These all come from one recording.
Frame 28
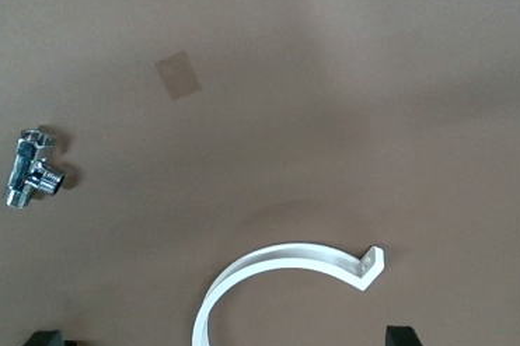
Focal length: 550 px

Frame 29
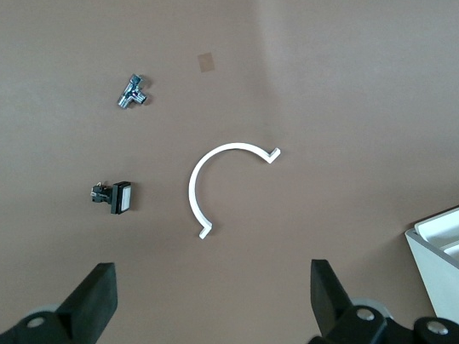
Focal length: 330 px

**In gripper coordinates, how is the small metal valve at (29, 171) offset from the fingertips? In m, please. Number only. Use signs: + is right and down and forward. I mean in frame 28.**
[-0.162, -0.013, 0.238]

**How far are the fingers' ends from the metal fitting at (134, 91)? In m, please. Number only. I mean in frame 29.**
0.443

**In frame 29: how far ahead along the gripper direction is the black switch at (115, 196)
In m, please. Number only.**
0.373

